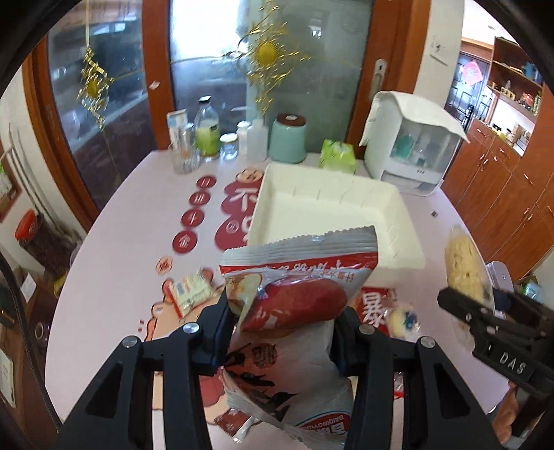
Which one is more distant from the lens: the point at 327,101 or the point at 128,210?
point at 327,101
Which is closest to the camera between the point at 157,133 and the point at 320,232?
point at 320,232
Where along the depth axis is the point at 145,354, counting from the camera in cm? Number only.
6.1
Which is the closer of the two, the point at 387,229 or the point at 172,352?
point at 172,352
